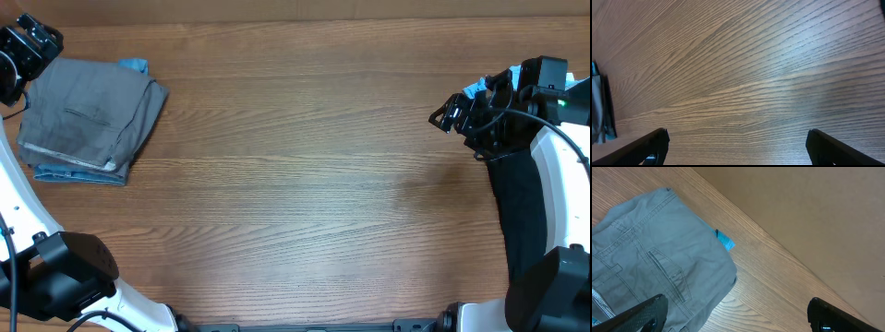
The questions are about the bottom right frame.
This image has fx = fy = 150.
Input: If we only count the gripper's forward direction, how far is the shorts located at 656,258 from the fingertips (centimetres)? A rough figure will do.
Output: approx. 18 centimetres
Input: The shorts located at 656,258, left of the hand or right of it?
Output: left
